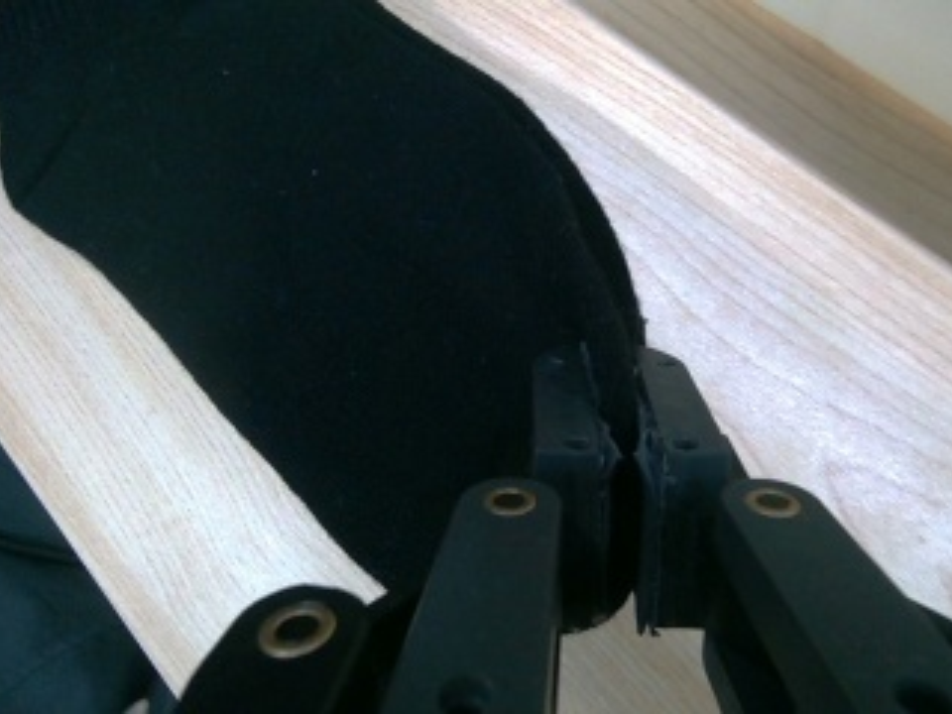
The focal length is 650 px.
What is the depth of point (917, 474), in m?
0.125
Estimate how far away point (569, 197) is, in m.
0.125
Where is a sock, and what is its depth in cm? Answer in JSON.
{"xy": [328, 206], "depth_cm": 14.5}
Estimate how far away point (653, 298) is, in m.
0.141
